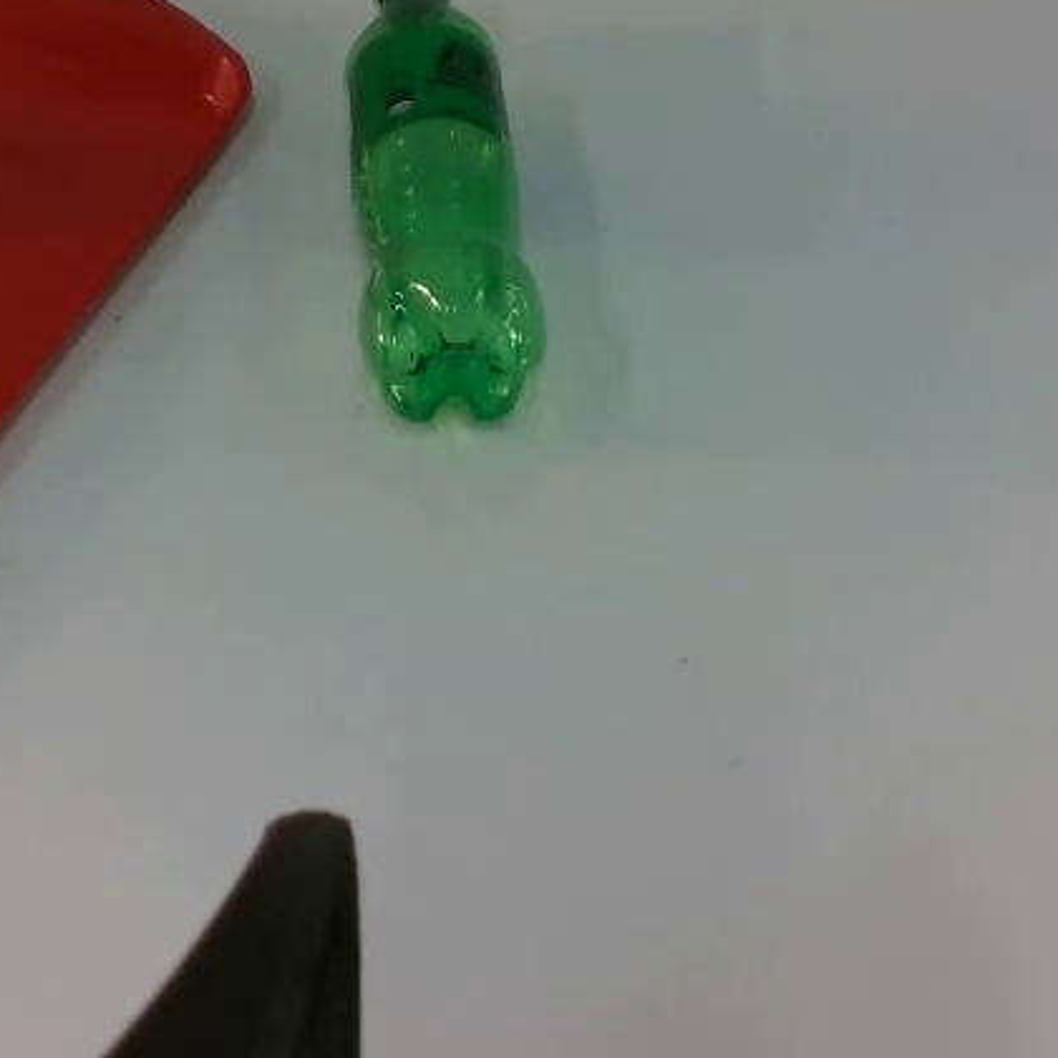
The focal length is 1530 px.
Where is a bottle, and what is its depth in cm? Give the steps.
Location: (452, 328)
Edge pixels: (356, 187), (517, 178)
Apparent size = √((517 − 356)² + (187 − 178)²) = 161 px
Real size ≈ 5.5 cm
Depth = focal length × real size ÷ apparent size = 1530 × 5.5 ÷ 161 = 52.3 cm
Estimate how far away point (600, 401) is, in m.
0.517
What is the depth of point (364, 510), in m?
0.491
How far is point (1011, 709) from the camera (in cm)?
43.4
